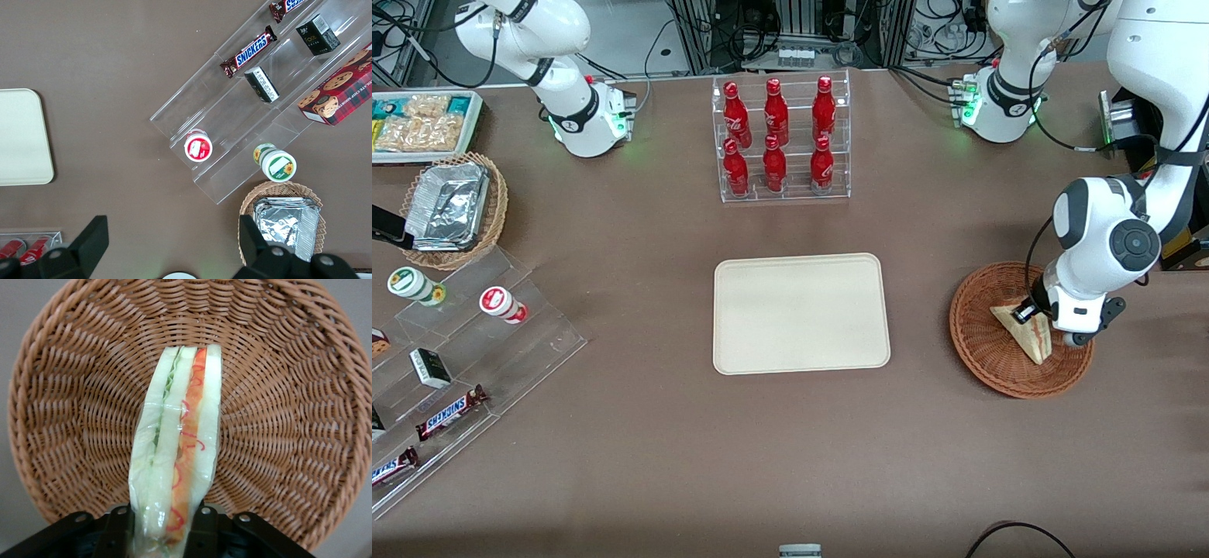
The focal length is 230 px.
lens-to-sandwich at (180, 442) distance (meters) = 0.134
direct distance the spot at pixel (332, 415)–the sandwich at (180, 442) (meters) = 0.139
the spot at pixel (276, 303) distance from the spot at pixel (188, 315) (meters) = 0.074
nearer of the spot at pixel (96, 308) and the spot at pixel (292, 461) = spot at pixel (96, 308)
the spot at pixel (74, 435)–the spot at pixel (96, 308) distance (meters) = 0.122
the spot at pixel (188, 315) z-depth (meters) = 0.198
